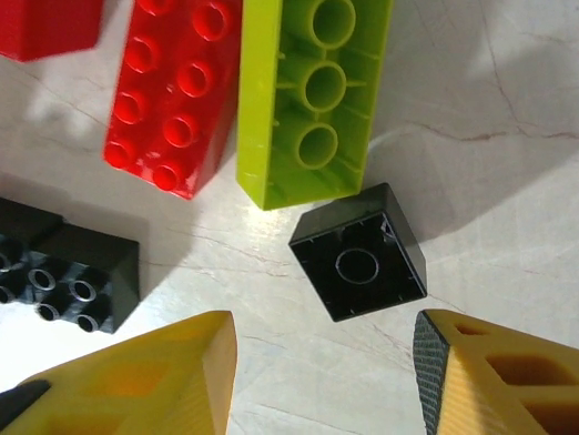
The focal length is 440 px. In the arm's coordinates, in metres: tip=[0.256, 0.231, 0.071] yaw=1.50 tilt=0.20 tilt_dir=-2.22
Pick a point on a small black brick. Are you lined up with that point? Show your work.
Small black brick: pixel (357, 250)
Spot straight below the gripper: (346, 246)
Error right in the image ≈ 0.003 m
Error up in the image ≈ -0.002 m
Image right, in the arm's axes = (cos(yaw), sin(yaw)) = (cos(1.50), sin(1.50)) = (0.071, 0.997)
Image up, in the arm's axes = (-sin(yaw), cos(yaw)) = (-0.997, 0.071)
Move = error right × image right + error up × image up = 0.003 × (0.071, 0.997) + (-0.002) × (-0.997, 0.071) = (0.002, 0.003) m
Target = tip + move = (0.256, 0.231) + (0.002, 0.003) = (0.258, 0.234) m
Length of the move = √(0.002² + 0.003²) = 0.004 m
Lined up (within 0.02 m)? 0.004 < 0.02, so yes
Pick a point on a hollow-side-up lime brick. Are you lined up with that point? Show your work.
Hollow-side-up lime brick: pixel (316, 69)
Spot straight below the gripper: (346, 246)
Error right in the image ≈ -0.008 m
Error up in the image ≈ 0.051 m
Image right, in the arm's axes = (cos(yaw), sin(yaw)) = (cos(1.50), sin(1.50)) = (0.071, 0.997)
Image up, in the arm's axes = (-sin(yaw), cos(yaw)) = (-0.997, 0.071)
Move = error right × image right + error up × image up = -0.008 × (0.071, 0.997) + 0.051 × (-0.997, 0.071) = (-0.051, -0.004) m
Target = tip + move = (0.256, 0.231) + (-0.051, -0.004) = (0.205, 0.227) m
Length of the move = √((-0.051)² + (-0.004)²) = 0.051 m
Lined up (within 0.02 m)? 0.051 ≥ 0.02, so no
